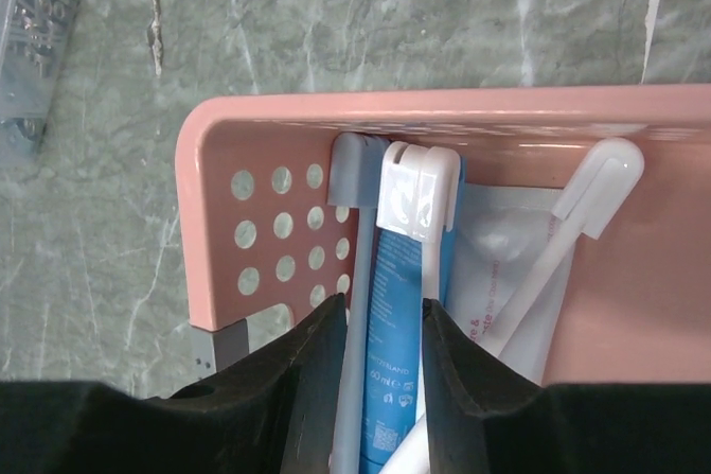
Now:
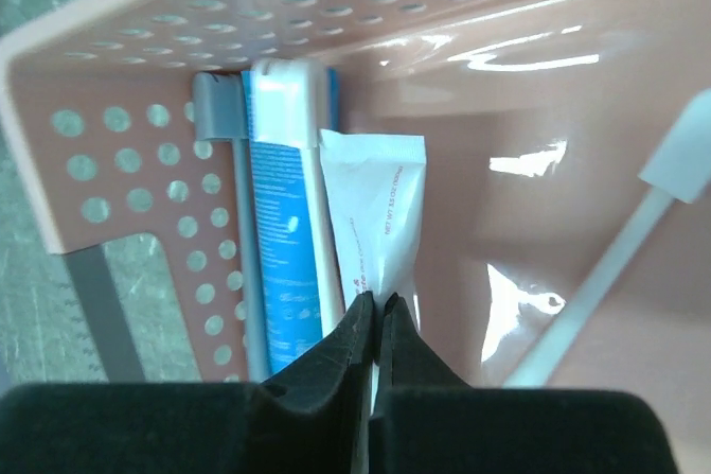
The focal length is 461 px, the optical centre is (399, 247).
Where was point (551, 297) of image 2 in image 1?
hidden
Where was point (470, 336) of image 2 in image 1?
hidden
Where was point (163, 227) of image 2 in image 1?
[298, 297]
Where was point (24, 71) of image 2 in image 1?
[219, 131]
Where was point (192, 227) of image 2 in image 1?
[320, 295]
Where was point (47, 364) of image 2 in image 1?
hidden
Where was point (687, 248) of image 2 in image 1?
out of view
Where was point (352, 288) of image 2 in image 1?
hidden
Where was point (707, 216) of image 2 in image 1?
out of view
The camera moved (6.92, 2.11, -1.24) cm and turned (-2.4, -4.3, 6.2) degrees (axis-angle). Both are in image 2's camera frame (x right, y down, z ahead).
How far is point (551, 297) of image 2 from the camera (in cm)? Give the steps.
Match in image 1: hidden, so can't triangulate
Depth ~ 15.6 cm
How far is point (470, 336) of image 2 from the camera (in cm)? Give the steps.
Match in image 1: hidden, so can't triangulate
Depth ~ 17.6 cm
